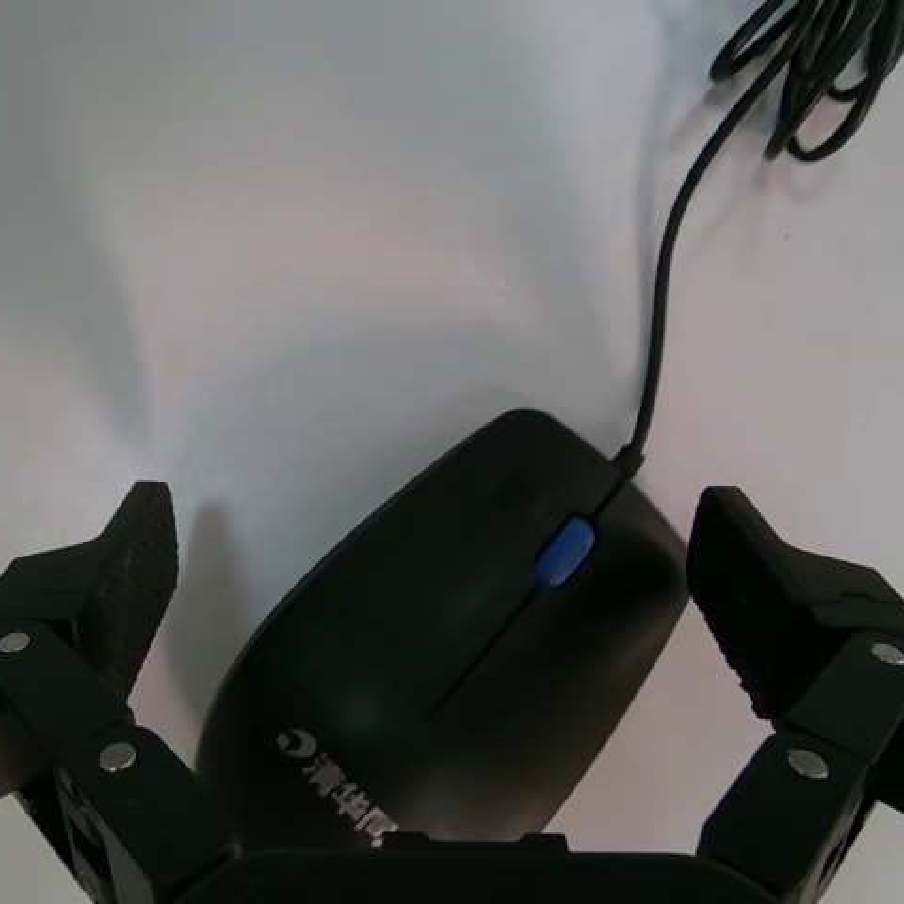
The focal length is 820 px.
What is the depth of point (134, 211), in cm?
17.5
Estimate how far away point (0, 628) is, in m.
0.102
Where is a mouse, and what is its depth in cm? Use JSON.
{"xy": [441, 667], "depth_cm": 13.3}
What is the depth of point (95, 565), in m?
0.116
